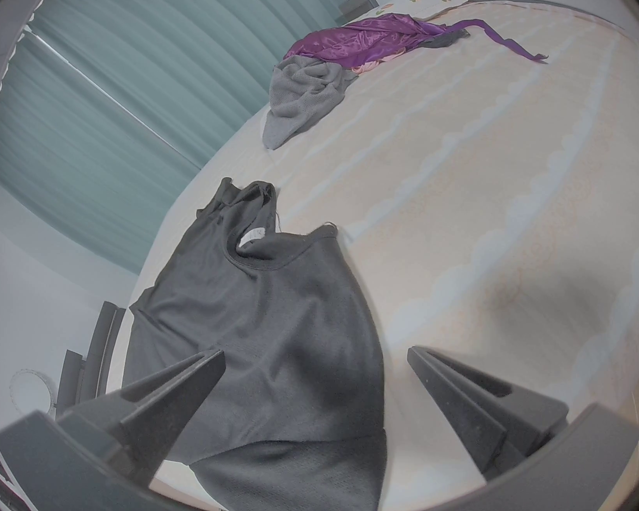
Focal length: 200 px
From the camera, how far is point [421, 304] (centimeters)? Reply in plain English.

From the lens, point [421, 304] is about 9.9 centimeters away.

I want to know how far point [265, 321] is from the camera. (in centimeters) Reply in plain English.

The z-distance from the camera to point [265, 321] is 15.1 centimeters.

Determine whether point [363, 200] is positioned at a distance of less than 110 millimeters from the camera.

no

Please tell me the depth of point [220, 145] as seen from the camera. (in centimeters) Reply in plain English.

The camera is separated from point [220, 145] by 133.2 centimeters.

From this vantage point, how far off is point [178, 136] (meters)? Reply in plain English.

Point [178, 136] sits 1.161 meters from the camera.

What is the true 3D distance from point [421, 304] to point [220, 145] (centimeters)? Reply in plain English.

Going straight from point [421, 304] to point [220, 145] covers 171.7 centimeters.

